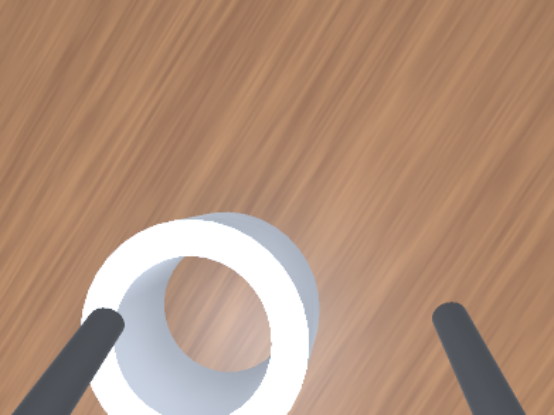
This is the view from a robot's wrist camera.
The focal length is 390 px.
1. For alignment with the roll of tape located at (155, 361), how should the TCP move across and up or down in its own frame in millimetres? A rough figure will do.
left 72 and down 81
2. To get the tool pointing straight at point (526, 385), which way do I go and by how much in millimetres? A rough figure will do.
right 125 and down 94
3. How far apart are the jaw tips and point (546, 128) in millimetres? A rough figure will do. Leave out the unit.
176
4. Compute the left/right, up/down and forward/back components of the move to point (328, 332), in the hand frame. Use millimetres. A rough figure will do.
right 20, down 76 and forward 79
